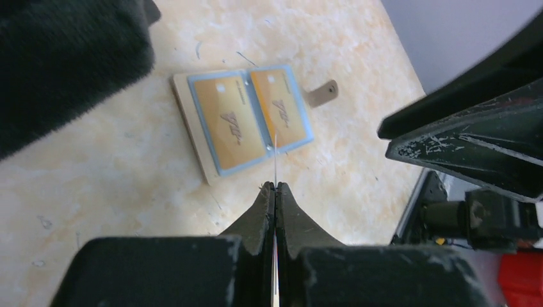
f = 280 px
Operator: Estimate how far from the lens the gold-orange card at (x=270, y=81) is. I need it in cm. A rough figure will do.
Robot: It's 31 cm away.
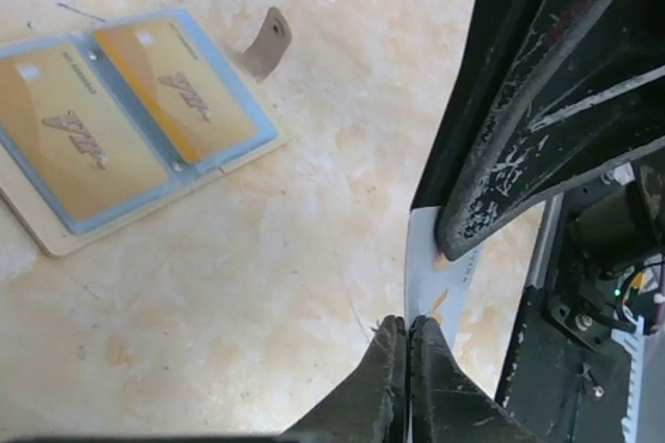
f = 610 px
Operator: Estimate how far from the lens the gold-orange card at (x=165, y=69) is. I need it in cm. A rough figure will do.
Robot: It's 33 cm away.
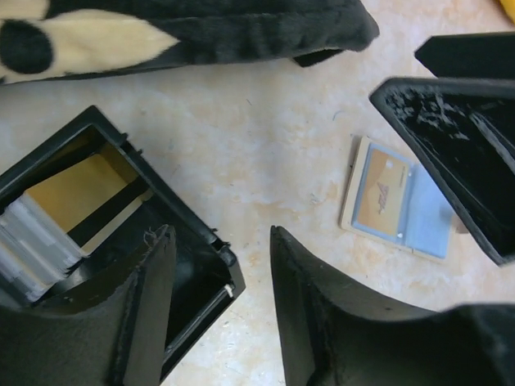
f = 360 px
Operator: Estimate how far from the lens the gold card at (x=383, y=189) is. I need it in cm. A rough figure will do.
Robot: It's 39 cm away.
